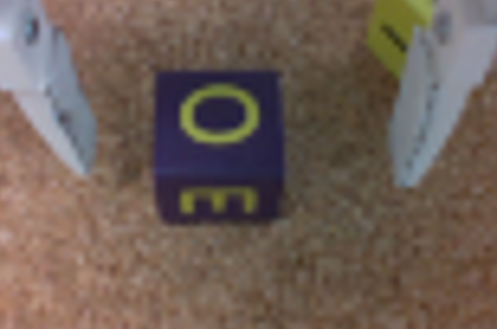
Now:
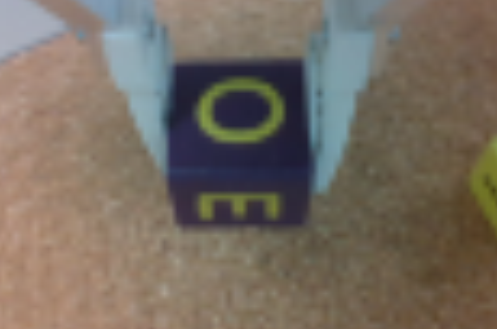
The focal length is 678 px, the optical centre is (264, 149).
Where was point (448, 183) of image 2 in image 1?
[346, 50]
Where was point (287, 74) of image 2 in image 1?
moved
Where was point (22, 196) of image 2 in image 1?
out of view
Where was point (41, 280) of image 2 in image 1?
out of view
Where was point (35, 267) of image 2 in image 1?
out of view
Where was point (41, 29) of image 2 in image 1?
out of view
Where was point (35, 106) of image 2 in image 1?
out of view
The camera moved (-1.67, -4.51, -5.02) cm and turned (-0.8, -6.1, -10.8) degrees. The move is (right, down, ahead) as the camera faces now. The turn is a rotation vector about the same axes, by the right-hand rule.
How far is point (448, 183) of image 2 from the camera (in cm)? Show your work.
In image 1: (346, 50)
Lens distortion: small
Corrected for the turn = (346, 50) rotated by (0.8, 6.1, 10.8) degrees = (439, 63)
Disparity in y = 63 - 183 = -120 px
Pixels from centre = 63 - 149 = -86 px
Depth = (focal length · move down - pixels from centre · move ahead) / disparity = (678 · (-4.51) - (-86) · (-5.02)) / (-120) = (-3057.78 - 431.72) / (-120) = -3489.5 / (-120) = 29.1 cm
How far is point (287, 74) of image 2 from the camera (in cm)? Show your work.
In image 1: it moved, so can't triangulate
Estimated depth ≈ 17.4 cm
